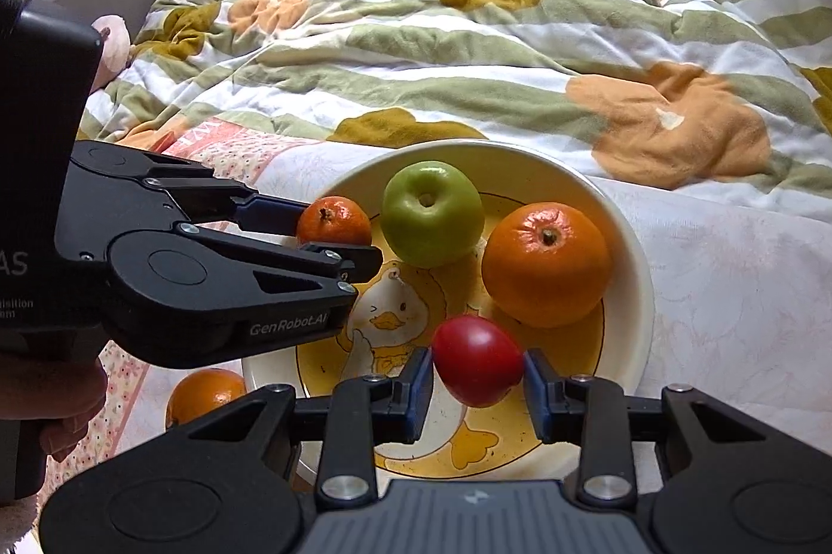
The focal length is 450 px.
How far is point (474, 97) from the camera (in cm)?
58.5
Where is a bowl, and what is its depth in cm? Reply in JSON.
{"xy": [462, 442], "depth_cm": 18.7}
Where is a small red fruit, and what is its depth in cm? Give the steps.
Location: (479, 364)
Edge pixels: (447, 320), (504, 396)
Size in pixels = √((504 − 447)² + (396 − 320)²) = 95 px
Real size ≈ 3.0 cm
Depth = focal length × real size / size in pixels = 450 × 3.0 / 95 = 14.2 cm
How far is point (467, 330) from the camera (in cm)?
13.8
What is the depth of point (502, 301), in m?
0.199
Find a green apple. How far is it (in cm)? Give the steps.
Location: (433, 215)
Edge pixels: (412, 164), (449, 262)
Size in pixels = √((449 − 412)² + (262 − 164)²) = 105 px
Real size ≈ 5.1 cm
Depth = focal length × real size / size in pixels = 450 × 5.1 / 105 = 21.9 cm
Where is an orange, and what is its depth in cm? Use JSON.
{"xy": [546, 261], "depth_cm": 18.2}
